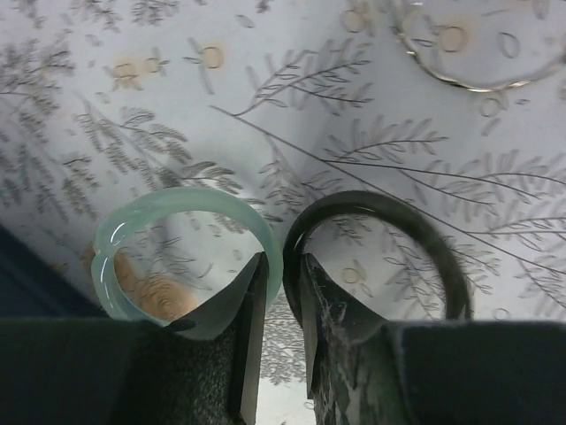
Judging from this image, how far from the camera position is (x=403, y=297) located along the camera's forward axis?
148 millimetres

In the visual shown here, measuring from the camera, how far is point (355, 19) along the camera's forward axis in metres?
0.120

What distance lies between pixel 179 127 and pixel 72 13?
6.6 cm

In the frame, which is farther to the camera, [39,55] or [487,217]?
[39,55]

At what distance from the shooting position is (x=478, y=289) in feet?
0.454

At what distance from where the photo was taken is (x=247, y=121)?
0.142 metres

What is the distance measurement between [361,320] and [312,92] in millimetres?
89

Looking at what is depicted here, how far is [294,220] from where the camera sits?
0.490 feet

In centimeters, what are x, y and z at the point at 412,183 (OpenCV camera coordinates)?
(4.8, -1.3, 13.2)

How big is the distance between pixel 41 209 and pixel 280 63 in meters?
0.153

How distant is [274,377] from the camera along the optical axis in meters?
0.181

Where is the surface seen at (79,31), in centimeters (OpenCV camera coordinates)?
(-9.0, -8.0, 14.8)

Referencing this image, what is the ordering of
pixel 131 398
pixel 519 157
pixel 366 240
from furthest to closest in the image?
1. pixel 366 240
2. pixel 519 157
3. pixel 131 398

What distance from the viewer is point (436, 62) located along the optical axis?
0.386 feet

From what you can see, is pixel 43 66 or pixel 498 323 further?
pixel 43 66

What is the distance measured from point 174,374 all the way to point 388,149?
0.115m

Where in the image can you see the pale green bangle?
(168, 202)

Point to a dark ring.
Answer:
(389, 208)

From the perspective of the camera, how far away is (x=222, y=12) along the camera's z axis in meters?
0.131
